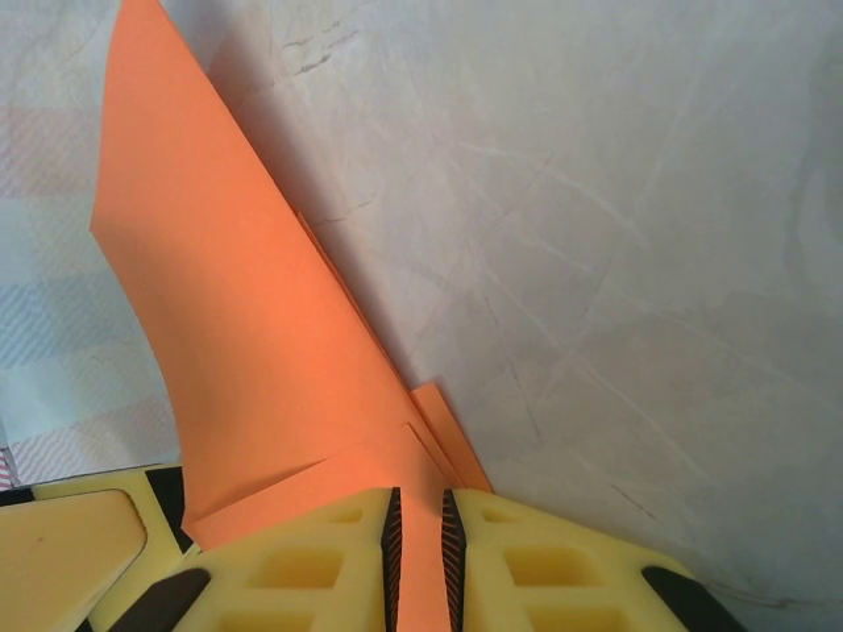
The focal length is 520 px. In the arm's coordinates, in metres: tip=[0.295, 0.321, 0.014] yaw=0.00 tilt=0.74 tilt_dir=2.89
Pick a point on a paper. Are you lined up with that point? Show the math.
Paper: at (297, 415)
Going straight down, the gripper lands at: (430, 507)
Offset right in the image ≈ -0.035 m
Offset up in the image ≈ 0.008 m
Image right, in the arm's axes = (cos(yaw), sin(yaw)) = (cos(0.00), sin(0.00)) = (1.000, 0.000)
Image up, in the arm's axes = (-sin(yaw), cos(yaw)) = (0.000, 1.000)
Move = offset right × image right + offset up × image up = -0.035 × (1.000, 0.000) + 0.008 × (0.000, 1.000) = (-0.035, 0.008) m
Target = tip + move = (0.295, 0.321) + (-0.035, 0.008) = (0.260, 0.329) m
Distance to move = √((-0.035)² + 0.008²) = 0.036 m
Lined up (within 0.02 m)? 0.036 ≥ 0.02, so no
